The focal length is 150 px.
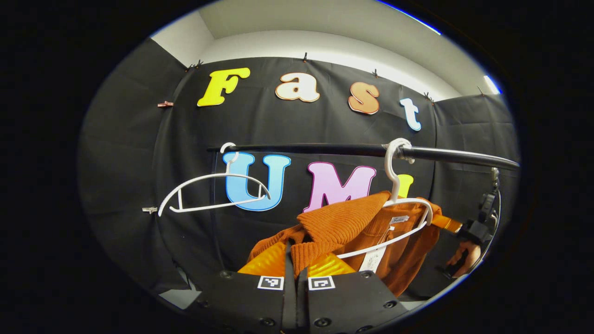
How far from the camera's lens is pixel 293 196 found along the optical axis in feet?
2.17

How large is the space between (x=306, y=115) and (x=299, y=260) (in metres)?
0.70

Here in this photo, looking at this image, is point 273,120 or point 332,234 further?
point 273,120

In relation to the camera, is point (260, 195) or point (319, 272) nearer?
point (319, 272)

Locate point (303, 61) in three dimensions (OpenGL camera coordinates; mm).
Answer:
(46, 758, -698)

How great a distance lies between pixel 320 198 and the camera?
659mm

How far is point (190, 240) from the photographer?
658mm

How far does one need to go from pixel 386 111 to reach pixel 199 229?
133.4cm

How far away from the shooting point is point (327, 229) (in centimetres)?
11.4

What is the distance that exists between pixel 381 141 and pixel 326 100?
376 millimetres

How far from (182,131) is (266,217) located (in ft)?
2.40

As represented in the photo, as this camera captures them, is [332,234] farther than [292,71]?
No

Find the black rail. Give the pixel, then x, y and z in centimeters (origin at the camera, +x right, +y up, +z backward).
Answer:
(325, 149), at (4.1, 2.9, -20.3)

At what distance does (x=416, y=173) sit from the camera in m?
0.66

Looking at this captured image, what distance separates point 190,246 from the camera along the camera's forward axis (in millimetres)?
656

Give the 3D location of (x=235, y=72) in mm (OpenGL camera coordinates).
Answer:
(-368, 666, -674)

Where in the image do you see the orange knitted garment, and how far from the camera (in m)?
(343,222), 0.120 m

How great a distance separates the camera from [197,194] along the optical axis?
666 mm

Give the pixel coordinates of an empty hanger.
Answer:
(211,192)

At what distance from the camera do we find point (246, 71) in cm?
67.8

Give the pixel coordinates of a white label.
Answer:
(373,260)
